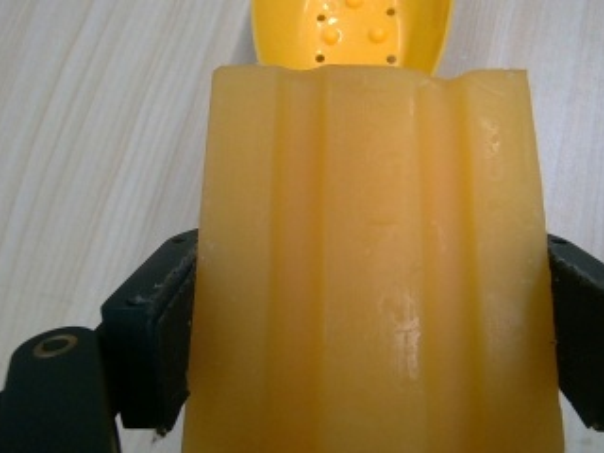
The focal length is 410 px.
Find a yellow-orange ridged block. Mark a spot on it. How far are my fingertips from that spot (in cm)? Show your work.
Where the fingertips would meet: pixel (361, 254), depth ≈ 11.4 cm
Yellow-orange ridged block: pixel (372, 344), depth ≈ 7.2 cm
Ahead = object depth - fingertip depth = 7.2 - 11.4 = -4.2 cm
Right of the fingertips ≈ -0.1 cm
Down from the fingertips ≈ 1.3 cm
Total distance = sqrt(ahead^2 + right^2 + down^2) = sqrt((-4.2)^2 + (-0.1)^2 + 1.3^2) = 4.4 cm
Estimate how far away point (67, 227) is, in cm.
21.0
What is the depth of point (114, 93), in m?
0.221
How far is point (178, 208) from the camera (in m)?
0.205
